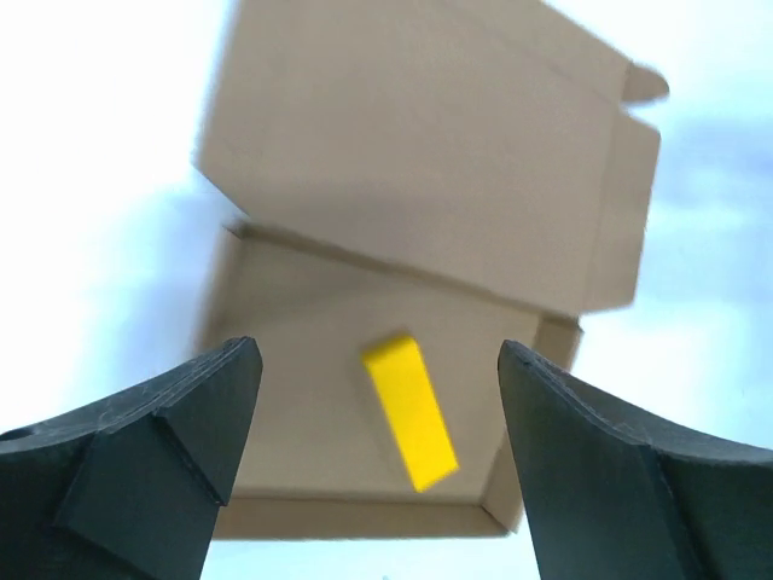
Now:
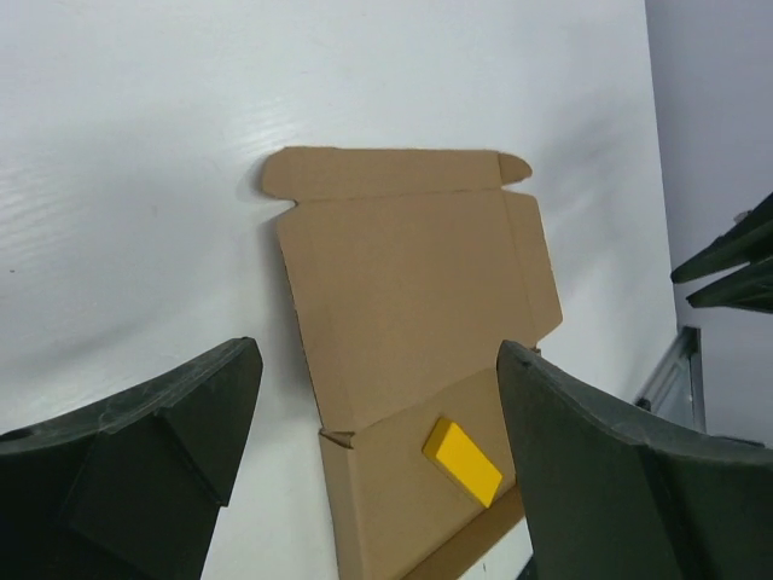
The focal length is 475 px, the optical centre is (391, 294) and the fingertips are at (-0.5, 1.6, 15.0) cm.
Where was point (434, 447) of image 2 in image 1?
[373, 354]
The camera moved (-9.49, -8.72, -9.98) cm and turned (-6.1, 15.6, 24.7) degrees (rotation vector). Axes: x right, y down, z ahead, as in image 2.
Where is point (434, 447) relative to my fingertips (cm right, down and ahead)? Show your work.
Match in image 1: (373, 354)
Lens distortion: small
Corrected for the turn = (373, 354) rotated by (6.1, -15.6, -24.7) degrees = (261, 336)
Shift in x = 261 - 434 = -173 px
Pixels from centre = 261 - 391 = -130 px
Depth = (focal length × move right - pixels from centre × move ahead) / shift = (475 × (-9.49) - (-130) × (-9.98)) / (-173) = (-4507.75 - 1297.4) / (-173) = -5805.15 / (-173) = 33.6 cm
Right of the camera = (x - centre x) × depth / focal length = (434 - 391) × 33.6 / 475 = 3.0 cm
Down from the camera = (y - centre y) × depth / focal length = (447 - 294) × 33.6 / 475 = 10.8 cm
Offset = (right, down, depth) - fingertips = (3.0, 10.8, 33.6) - (-0.5, 1.6, 15.0) = (3.5, 9.2, 18.6) cm
Between the fingers? no
